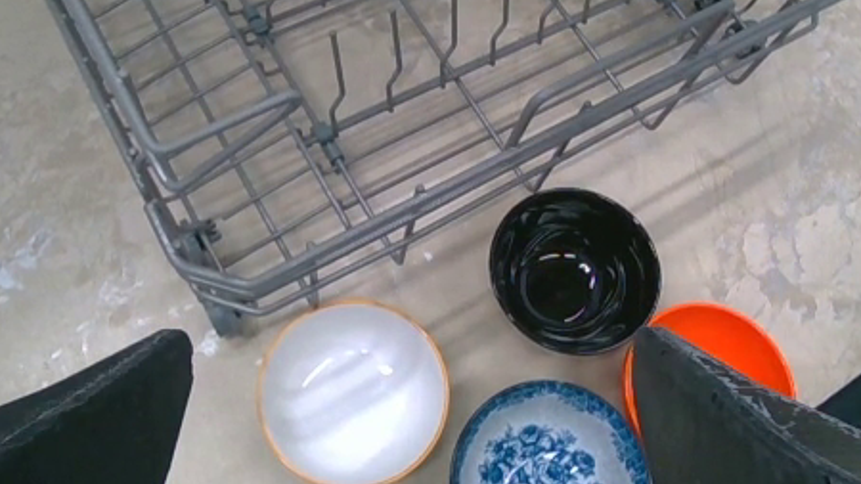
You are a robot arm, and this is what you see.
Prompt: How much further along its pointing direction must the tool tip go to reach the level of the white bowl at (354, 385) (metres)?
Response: Approx. 0.162 m.

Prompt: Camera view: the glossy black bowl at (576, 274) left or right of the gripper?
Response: Pretty sure it's right.

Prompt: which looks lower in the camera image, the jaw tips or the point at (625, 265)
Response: The jaw tips are lower in the camera image.

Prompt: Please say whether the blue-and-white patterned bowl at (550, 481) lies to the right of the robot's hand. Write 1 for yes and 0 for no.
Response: 1

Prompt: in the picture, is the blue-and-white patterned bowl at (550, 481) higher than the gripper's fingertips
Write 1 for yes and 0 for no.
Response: 0.

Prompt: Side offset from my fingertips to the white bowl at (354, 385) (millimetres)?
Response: It comes to 53 mm to the left.

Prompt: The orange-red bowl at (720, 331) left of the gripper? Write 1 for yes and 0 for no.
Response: 0

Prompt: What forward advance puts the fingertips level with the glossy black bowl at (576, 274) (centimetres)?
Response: Approximately 24.2 cm.

